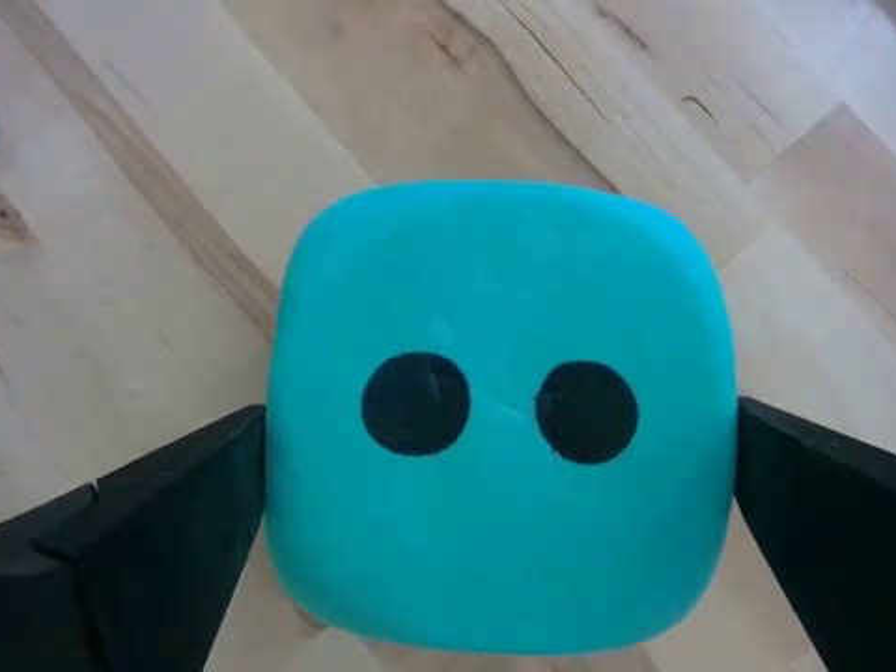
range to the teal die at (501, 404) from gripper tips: 1.1 cm
